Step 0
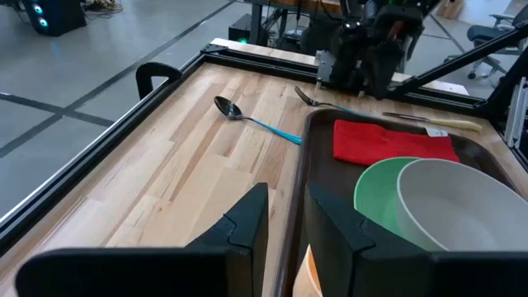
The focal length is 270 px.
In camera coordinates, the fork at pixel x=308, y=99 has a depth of 61.8 centimeters.
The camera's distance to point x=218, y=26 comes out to 369.0 centimeters.
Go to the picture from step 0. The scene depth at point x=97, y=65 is 256.4 centimeters.
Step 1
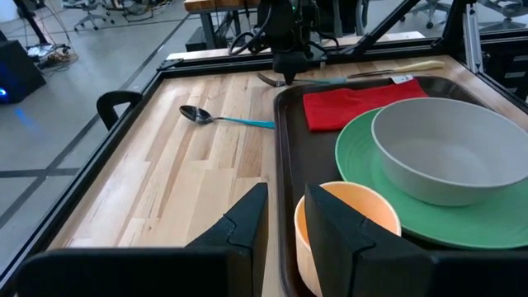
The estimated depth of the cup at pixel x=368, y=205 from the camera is 25.3 centimeters.
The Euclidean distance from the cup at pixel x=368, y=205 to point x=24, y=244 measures 41.4 centimeters.
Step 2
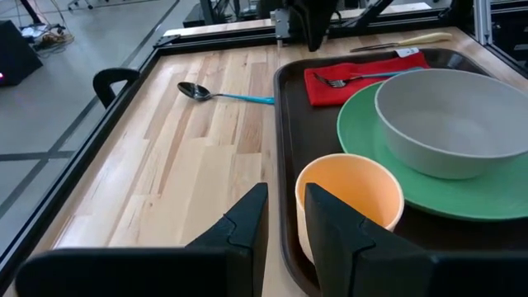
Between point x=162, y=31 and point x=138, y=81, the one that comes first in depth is point x=138, y=81.
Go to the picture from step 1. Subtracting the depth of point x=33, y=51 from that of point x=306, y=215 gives -352.2 centimeters.
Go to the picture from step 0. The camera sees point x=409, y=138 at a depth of 52.6 centimeters.
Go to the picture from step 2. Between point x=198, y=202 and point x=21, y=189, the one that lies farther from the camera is point x=21, y=189.
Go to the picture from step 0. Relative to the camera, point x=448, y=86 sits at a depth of 73.0 centimeters.
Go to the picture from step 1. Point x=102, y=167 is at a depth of 46.1 centimeters.
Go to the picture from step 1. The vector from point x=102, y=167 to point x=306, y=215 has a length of 46.7 centimeters.
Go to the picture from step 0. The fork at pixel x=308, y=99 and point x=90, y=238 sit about 48.5 centimeters from each other.
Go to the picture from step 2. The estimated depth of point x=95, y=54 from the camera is 321.6 centimeters.
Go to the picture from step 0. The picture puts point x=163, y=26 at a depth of 349.6 centimeters.
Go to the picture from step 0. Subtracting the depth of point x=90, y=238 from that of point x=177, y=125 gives 18.8 centimeters.
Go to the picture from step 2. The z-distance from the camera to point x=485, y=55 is 51.8 centimeters.
